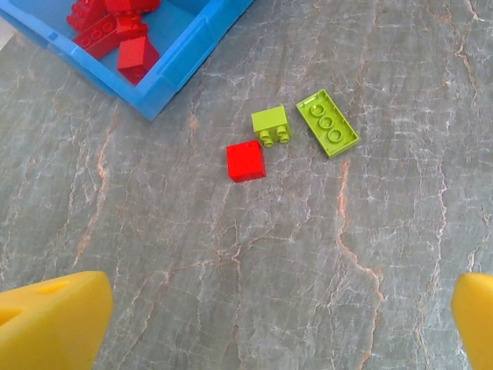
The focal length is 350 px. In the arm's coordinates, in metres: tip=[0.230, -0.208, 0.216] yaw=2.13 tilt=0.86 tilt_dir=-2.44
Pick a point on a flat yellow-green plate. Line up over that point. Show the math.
Flat yellow-green plate: at (328, 123)
Where the gripper would land: (327, 299)
Error right in the picture ~ 0.011 m
Error up in the picture ~ 0.156 m
Picture right, in the arm's axes = (cos(yaw), sin(yaw)) = (cos(2.13), sin(2.13)) = (-0.531, 0.848)
Picture up, in the arm's axes = (-sin(yaw), cos(yaw)) = (-0.848, -0.531)
Move = error right * picture right + error up * picture up = 0.011 * (-0.531, 0.848) + 0.156 * (-0.848, -0.531) = (-0.138, -0.074) m
New position = tip + move = (0.230, -0.208) + (-0.138, -0.074) = (0.092, -0.282) m
Length of the move = sqrt((-0.138)**2 + (-0.074)**2) = 0.157 m
Already lined up (within 0.02 m)? 0.157 >= 0.02, so no
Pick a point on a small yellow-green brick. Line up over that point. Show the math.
Small yellow-green brick: at (270, 124)
Where the gripper would land: (327, 299)
Error right in the picture ~ -0.041 m
Error up in the picture ~ 0.148 m
Picture right, in the arm's axes = (cos(yaw), sin(yaw)) = (cos(2.13), sin(2.13)) = (-0.531, 0.848)
Picture up, in the arm's axes = (-sin(yaw), cos(yaw)) = (-0.848, -0.531)
Move = error right * picture right + error up * picture up = -0.041 * (-0.531, 0.848) + 0.148 * (-0.848, -0.531) = (-0.104, -0.113) m
New position = tip + move = (0.230, -0.208) + (-0.104, -0.113) = (0.126, -0.321) m
Length of the move = sqrt((-0.104)**2 + (-0.113)**2) = 0.154 m
Already lined up (within 0.02 m)? 0.154 >= 0.02, so no
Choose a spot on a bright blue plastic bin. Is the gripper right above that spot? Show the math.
Bright blue plastic bin: at (167, 81)
Where the gripper would land: (327, 299)
Error right in the picture ~ -0.143 m
Error up in the picture ~ 0.203 m
Picture right, in the arm's axes = (cos(yaw), sin(yaw)) = (cos(2.13), sin(2.13)) = (-0.531, 0.848)
Picture up, in the arm's axes = (-sin(yaw), cos(yaw)) = (-0.848, -0.531)
Move = error right * picture right + error up * picture up = -0.143 * (-0.531, 0.848) + 0.203 * (-0.848, -0.531) = (-0.096, -0.229) m
New position = tip + move = (0.230, -0.208) + (-0.096, -0.229) = (0.134, -0.437) m
Length of the move = sqrt((-0.096)**2 + (-0.229)**2) = 0.248 m
Lined up (within 0.02 m)? 0.248 >= 0.02, so no
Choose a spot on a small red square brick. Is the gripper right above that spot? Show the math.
Small red square brick: at (246, 160)
Where the gripper would land: (327, 299)
Error right in the picture ~ -0.066 m
Error up in the picture ~ 0.120 m
Picture right, in the arm's axes = (cos(yaw), sin(yaw)) = (cos(2.13), sin(2.13)) = (-0.531, 0.848)
Picture up, in the arm's axes = (-sin(yaw), cos(yaw)) = (-0.848, -0.531)
Move = error right * picture right + error up * picture up = -0.066 * (-0.531, 0.848) + 0.120 * (-0.848, -0.531) = (-0.067, -0.120) m
New position = tip + move = (0.230, -0.208) + (-0.067, -0.120) = (0.163, -0.328) m
Length of the move = sqrt((-0.067)**2 + (-0.120)**2) = 0.137 m
Lined up (within 0.02 m)? 0.137 >= 0.02, so no
